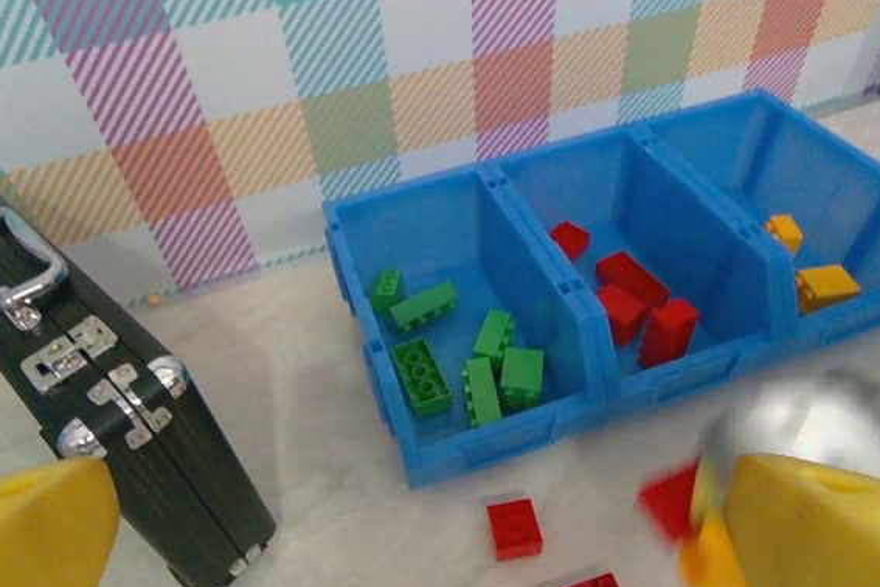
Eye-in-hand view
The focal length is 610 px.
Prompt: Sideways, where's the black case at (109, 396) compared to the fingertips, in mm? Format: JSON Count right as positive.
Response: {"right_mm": -142}

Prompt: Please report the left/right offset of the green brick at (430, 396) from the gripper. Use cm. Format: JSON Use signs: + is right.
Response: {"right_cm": 1.4}

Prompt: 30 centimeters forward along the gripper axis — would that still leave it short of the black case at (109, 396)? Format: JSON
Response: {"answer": false}

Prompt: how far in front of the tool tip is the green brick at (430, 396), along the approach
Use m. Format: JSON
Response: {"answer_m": 0.327}

